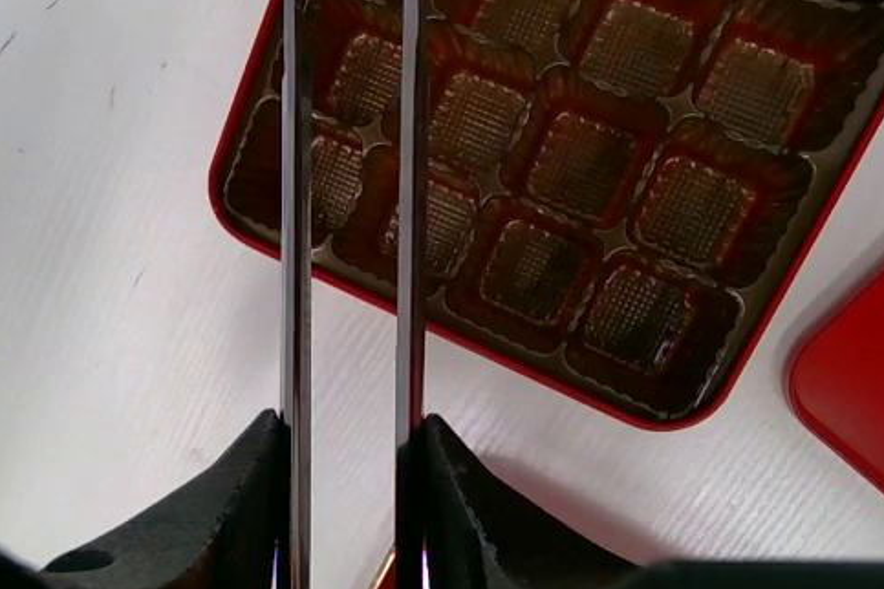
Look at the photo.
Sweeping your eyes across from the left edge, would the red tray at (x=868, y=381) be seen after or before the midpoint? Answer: After.
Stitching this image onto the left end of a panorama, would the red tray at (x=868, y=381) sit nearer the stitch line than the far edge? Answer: Yes.
